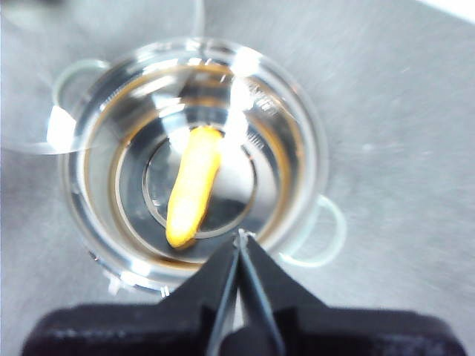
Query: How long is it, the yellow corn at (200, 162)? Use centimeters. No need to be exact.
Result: Tip to tip, the yellow corn at (200, 162) measures about 13 centimeters.
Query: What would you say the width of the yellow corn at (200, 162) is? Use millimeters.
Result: The yellow corn at (200, 162) is roughly 39 millimeters across.
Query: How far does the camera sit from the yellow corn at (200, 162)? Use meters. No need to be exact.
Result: From the lens, the yellow corn at (200, 162) is about 0.35 meters away.
